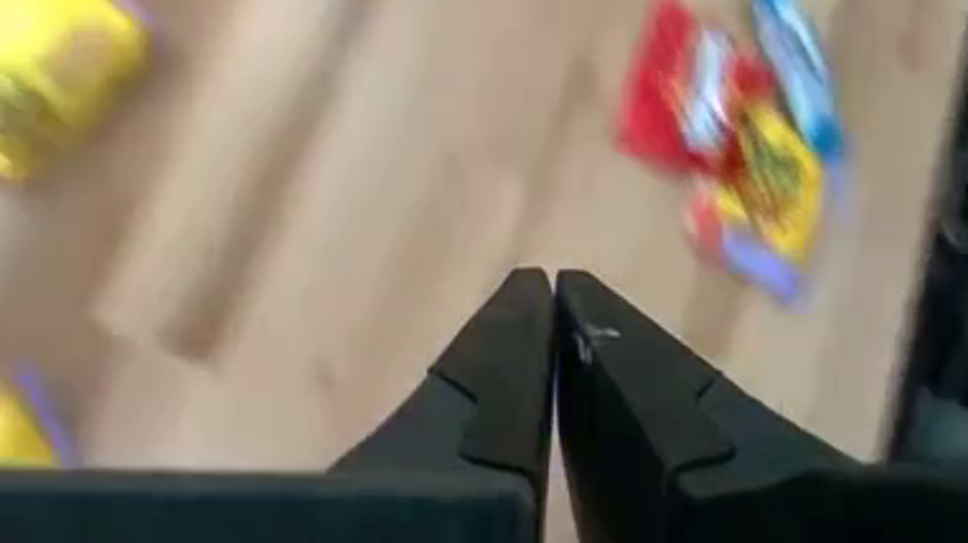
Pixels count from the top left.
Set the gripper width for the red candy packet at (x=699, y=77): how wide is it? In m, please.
0.058 m
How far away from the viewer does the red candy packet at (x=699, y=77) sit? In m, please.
0.387 m
